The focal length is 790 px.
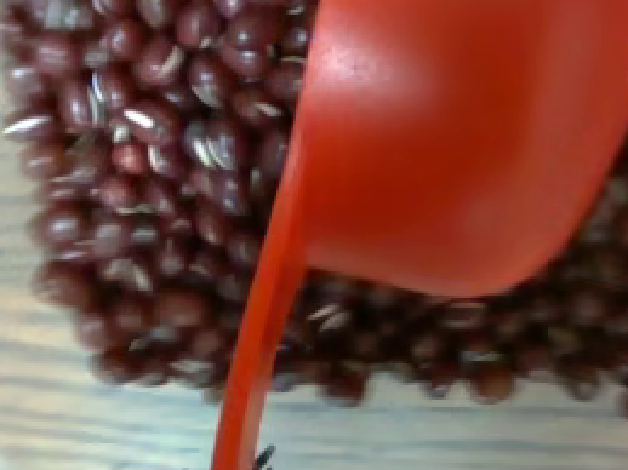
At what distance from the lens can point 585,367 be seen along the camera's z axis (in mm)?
127

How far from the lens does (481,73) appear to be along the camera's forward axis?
92mm

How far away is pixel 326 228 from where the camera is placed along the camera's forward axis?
0.312 feet

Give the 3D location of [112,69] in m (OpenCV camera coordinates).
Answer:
(-0.030, -0.025, 0.115)

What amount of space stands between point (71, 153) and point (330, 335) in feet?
0.164

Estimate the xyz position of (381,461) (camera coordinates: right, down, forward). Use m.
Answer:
(0.014, 0.049, 0.173)

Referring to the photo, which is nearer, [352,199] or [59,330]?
[352,199]

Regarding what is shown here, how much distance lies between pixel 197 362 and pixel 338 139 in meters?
0.049

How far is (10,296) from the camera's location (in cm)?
16.0

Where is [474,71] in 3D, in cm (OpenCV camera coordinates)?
(1.8, -1.9, 9.2)

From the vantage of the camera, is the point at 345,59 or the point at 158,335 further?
the point at 158,335

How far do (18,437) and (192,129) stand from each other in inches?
3.92

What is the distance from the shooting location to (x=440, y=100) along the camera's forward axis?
9.2 cm

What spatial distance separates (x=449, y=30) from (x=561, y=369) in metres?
0.062

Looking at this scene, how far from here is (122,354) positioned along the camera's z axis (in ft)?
0.409

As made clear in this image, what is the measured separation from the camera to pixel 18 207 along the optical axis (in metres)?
0.151

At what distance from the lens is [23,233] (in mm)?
154

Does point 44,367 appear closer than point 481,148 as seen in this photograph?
No

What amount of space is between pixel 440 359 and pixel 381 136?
0.049 metres

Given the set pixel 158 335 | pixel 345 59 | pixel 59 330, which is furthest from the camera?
pixel 59 330

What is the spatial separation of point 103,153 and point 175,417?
74 millimetres

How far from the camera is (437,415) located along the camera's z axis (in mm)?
167

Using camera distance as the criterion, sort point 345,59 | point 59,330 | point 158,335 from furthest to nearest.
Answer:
point 59,330 > point 158,335 > point 345,59
